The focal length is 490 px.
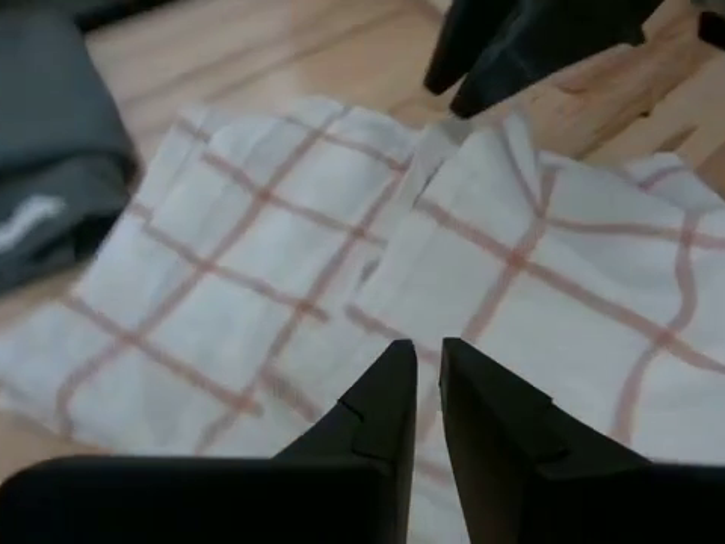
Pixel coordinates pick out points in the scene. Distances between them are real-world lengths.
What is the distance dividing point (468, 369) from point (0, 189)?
32.3 cm

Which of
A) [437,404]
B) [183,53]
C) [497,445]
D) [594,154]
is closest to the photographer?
[497,445]

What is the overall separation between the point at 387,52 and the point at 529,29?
281mm

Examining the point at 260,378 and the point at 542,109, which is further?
the point at 542,109

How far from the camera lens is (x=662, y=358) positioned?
0.229 metres

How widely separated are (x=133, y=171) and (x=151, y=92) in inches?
4.68

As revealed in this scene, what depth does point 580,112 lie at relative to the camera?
35.6 cm

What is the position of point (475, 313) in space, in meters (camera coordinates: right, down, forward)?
(0.056, 0.021, 0.243)

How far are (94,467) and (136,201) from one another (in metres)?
0.323

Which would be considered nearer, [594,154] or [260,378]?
[260,378]

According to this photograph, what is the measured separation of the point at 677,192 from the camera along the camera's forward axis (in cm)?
28.8

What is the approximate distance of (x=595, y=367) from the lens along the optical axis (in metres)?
0.227

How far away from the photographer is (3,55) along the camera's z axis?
0.372 metres

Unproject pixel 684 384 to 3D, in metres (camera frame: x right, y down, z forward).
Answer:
(0.148, 0.052, 0.220)

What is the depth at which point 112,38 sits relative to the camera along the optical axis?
19.64 inches

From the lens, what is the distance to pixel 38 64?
1.202ft

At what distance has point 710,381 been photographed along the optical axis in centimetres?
21.9

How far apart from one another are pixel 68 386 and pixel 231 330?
82 mm

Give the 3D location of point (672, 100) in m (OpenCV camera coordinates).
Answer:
(0.229, -0.127, 0.356)

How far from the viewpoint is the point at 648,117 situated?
1.133ft

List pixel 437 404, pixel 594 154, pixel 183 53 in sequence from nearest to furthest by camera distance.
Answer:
pixel 437 404 < pixel 594 154 < pixel 183 53

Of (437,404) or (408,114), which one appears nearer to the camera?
(437,404)
